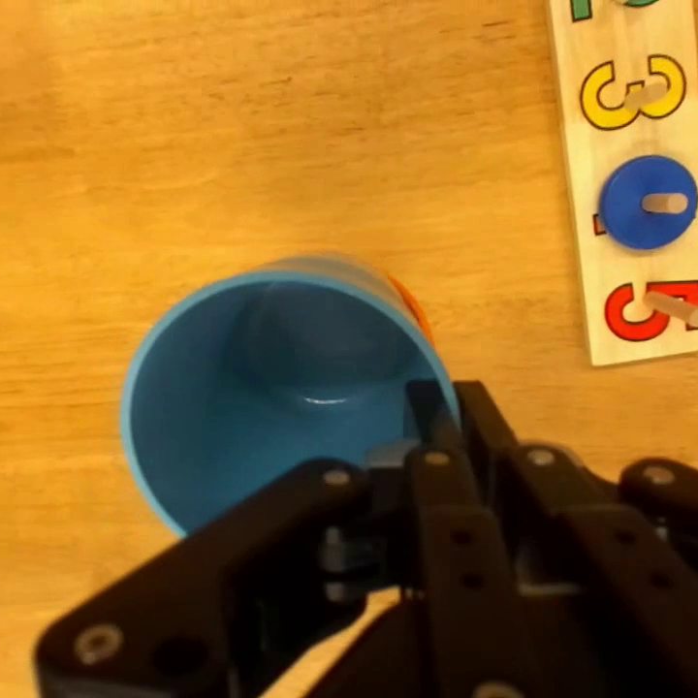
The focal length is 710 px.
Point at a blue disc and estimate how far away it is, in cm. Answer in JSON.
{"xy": [625, 205], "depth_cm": 29.8}
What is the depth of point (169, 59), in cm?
32.4
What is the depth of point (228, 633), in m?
0.091
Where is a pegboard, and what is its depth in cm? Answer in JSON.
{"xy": [621, 142], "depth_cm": 29.9}
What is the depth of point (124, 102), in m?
0.330
